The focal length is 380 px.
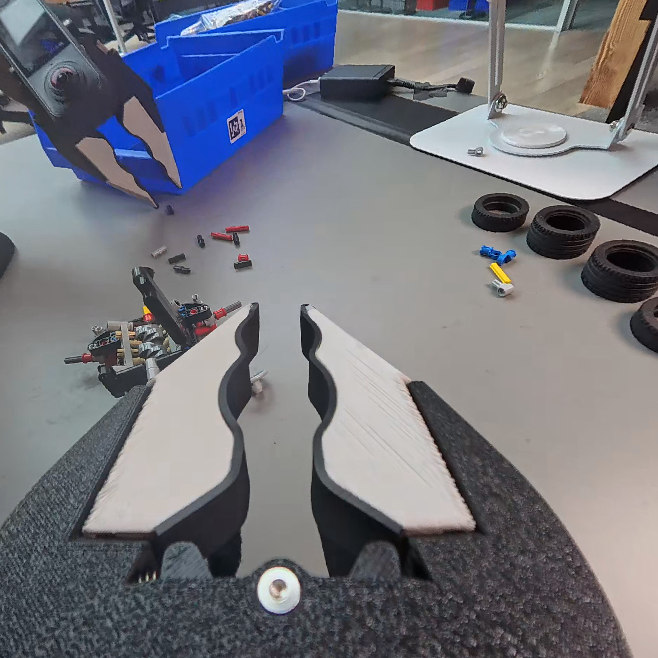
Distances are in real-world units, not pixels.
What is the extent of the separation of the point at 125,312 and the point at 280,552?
231 millimetres

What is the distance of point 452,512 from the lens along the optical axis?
0.222 ft

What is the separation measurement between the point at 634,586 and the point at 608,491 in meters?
0.040

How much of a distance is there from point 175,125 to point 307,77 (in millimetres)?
441

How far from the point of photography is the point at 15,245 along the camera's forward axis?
388mm

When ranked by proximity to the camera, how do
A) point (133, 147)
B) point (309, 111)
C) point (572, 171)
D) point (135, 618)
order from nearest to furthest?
1. point (135, 618)
2. point (572, 171)
3. point (133, 147)
4. point (309, 111)

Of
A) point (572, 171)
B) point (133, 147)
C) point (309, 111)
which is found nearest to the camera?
point (572, 171)

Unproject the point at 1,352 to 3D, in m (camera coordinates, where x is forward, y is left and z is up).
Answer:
(0.275, 0.267, -0.019)

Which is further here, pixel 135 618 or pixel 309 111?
pixel 309 111

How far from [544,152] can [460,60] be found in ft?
10.909

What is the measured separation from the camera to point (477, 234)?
13.79 inches

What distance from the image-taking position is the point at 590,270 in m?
0.290

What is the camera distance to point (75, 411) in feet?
0.772

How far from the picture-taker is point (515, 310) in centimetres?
28.4

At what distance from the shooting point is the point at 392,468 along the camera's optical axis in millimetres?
74

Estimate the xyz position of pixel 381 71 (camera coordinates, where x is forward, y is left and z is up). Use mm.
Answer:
(618, -74, 393)

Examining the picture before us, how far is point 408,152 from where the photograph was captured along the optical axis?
476 millimetres

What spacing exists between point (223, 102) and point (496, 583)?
523 millimetres

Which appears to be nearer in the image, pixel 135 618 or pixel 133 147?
pixel 135 618

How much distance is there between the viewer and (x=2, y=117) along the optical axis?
2595mm

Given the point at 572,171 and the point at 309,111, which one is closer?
the point at 572,171

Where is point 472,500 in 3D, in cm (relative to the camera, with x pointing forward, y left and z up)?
(7.0, -2.5, -3.1)

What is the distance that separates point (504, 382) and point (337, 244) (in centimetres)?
18.5
